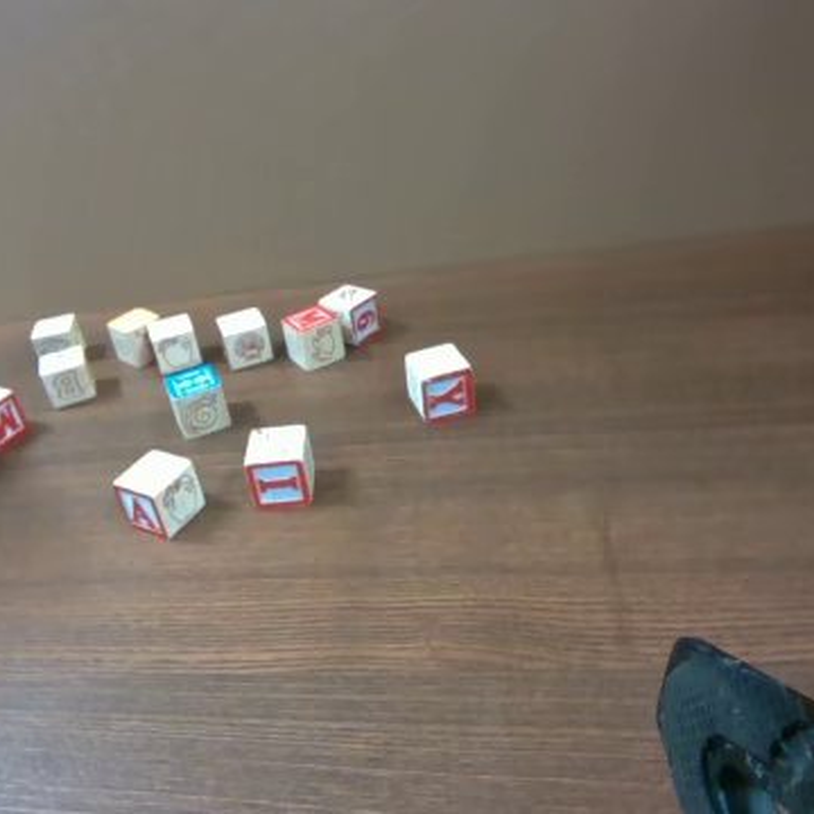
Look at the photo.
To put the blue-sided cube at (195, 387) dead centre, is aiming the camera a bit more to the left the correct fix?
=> Yes
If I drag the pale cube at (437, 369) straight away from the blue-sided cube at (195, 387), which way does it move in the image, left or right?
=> Right
